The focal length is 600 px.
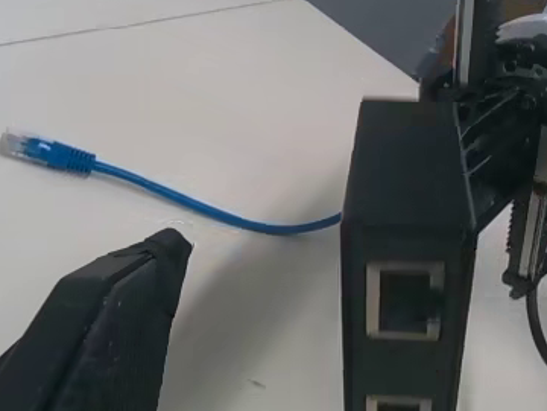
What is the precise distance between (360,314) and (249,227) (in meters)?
0.214

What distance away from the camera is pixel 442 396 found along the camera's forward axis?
0.101 meters

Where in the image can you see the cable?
(180, 195)

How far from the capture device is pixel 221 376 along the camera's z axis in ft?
0.762

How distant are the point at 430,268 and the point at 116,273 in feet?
0.148

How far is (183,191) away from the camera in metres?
0.308

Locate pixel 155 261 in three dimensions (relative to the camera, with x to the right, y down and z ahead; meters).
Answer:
(-0.017, 0.008, 0.091)

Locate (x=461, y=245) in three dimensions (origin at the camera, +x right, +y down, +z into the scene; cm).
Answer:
(2.8, 0.6, 8.7)

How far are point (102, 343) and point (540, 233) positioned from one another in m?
0.151

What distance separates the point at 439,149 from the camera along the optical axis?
10.7 cm

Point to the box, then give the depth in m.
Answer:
(407, 289), 0.092 m

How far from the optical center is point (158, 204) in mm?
292

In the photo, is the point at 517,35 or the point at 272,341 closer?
the point at 517,35

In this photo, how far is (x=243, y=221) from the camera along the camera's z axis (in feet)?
1.004

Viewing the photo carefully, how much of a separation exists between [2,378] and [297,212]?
28.2 centimetres

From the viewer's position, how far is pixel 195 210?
302 mm

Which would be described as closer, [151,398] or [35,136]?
[151,398]

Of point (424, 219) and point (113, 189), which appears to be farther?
point (113, 189)

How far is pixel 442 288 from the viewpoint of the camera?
0.091 m
